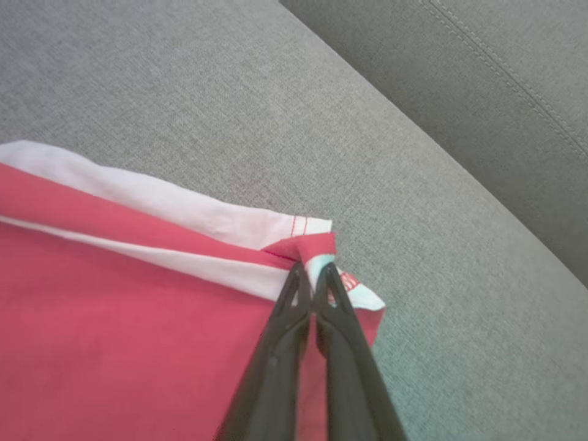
Please report the distance between the lens and the point at (564,277). around 0.180 metres
depth from camera for the point at (512,285) around 0.166 metres
Along the viewing direction, how far away is the point at (135,188)? around 0.132 metres
The point at (264,192) — depth? around 0.149 metres
How far off is the point at (131,125) from the point at (264,192)? around 0.069 metres
